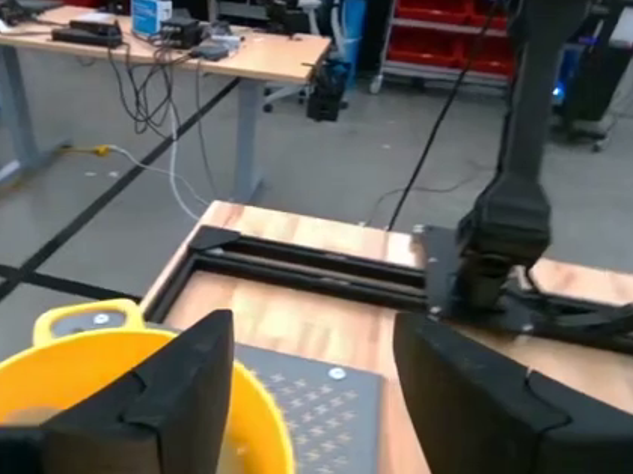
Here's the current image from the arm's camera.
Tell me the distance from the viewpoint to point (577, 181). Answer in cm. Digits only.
322
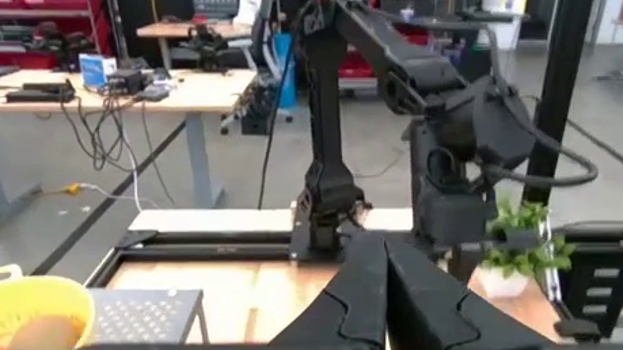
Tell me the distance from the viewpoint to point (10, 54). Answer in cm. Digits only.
451
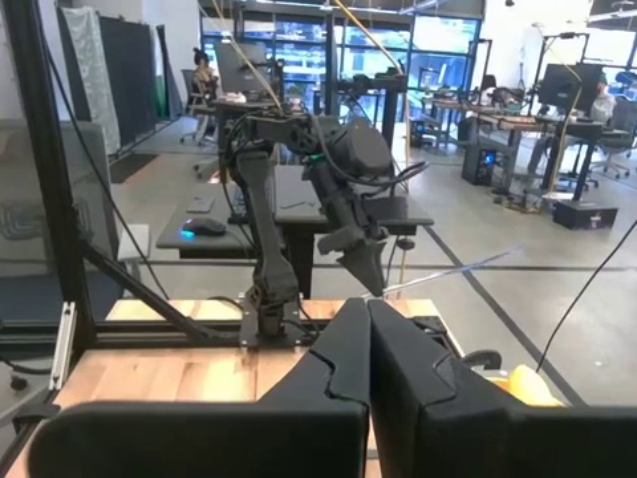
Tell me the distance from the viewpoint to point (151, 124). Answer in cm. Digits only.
637
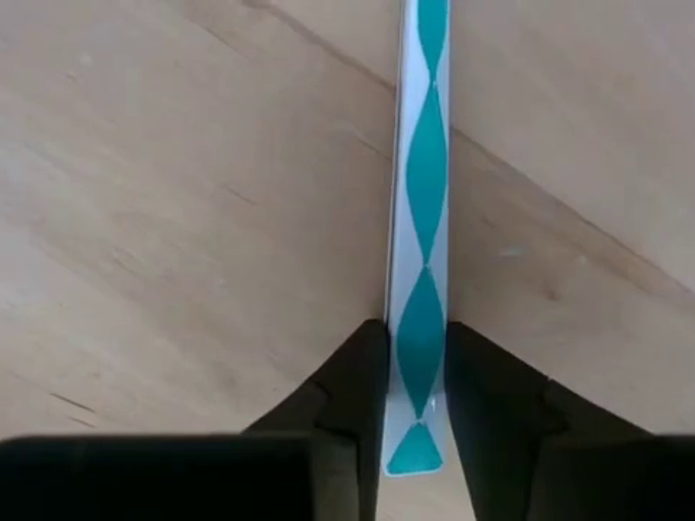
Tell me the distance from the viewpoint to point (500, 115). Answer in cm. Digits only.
10
